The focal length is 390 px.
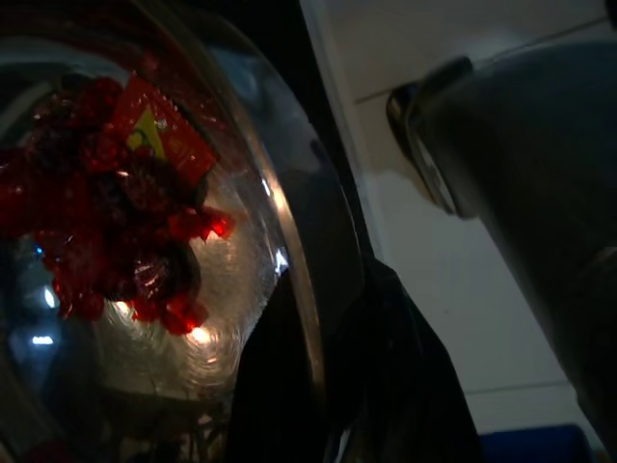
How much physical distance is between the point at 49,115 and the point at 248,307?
9.9cm

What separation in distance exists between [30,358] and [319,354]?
6.58 inches

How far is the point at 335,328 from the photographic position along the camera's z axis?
0.217 feet

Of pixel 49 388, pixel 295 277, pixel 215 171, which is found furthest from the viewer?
pixel 49 388

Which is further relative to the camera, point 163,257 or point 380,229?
point 380,229

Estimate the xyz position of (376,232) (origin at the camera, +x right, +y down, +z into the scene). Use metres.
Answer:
(0.116, 0.004, 0.711)

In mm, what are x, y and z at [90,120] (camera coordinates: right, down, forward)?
(-76, -38, 134)

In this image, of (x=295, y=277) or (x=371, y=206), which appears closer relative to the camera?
(x=295, y=277)

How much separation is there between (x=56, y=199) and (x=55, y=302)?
0.048 m

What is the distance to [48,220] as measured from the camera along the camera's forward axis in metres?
0.149

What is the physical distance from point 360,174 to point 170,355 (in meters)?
0.562

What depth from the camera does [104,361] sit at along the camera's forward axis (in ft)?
0.542

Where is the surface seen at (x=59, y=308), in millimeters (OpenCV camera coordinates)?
(-106, 32, 164)

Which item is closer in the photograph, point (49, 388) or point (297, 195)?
point (297, 195)

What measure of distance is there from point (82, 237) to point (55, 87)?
0.053 m

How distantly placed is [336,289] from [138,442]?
0.134m

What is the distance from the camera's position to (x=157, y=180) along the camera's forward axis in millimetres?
129

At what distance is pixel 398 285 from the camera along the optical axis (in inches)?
2.97

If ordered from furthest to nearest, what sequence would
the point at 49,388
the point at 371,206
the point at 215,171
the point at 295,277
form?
the point at 371,206
the point at 49,388
the point at 215,171
the point at 295,277

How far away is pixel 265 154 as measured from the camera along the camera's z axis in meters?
0.062

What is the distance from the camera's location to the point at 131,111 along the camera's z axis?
4.91 inches

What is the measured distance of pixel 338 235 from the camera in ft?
0.229

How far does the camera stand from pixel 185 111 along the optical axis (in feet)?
0.383
